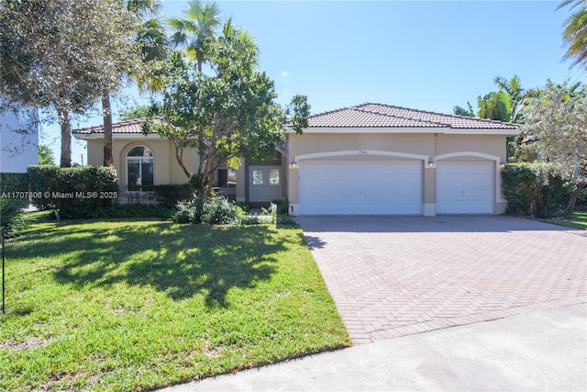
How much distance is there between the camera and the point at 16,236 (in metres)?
9.30

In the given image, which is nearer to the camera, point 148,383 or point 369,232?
point 148,383

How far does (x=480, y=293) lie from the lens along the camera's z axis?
538 cm

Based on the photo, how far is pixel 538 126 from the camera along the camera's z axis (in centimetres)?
1377

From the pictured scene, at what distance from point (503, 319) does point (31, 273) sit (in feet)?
25.5

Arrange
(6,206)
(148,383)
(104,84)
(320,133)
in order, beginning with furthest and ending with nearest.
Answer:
(320,133)
(6,206)
(104,84)
(148,383)

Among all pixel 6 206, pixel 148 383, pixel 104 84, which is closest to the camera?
pixel 148 383

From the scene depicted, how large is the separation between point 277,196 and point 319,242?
1180 centimetres

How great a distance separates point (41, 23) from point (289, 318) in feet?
21.8

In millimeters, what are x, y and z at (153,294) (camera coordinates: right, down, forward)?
(-2157, 1513, 4996)

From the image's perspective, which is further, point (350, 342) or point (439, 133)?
point (439, 133)

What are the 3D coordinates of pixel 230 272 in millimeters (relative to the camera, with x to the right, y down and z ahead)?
(-1185, 1436, 6113)

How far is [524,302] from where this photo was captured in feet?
16.6

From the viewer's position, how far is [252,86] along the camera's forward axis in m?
10.4

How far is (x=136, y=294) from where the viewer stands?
196 inches

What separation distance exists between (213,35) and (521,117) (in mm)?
21438

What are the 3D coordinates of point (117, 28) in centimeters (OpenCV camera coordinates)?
(-416, -395, 768)

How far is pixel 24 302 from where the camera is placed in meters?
4.64

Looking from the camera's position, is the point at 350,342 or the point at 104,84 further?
the point at 104,84

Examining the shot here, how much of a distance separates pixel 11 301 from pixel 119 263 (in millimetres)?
1975

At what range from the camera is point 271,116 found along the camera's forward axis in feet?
37.2

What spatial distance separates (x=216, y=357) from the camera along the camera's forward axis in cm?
340

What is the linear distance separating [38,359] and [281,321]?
8.51 feet
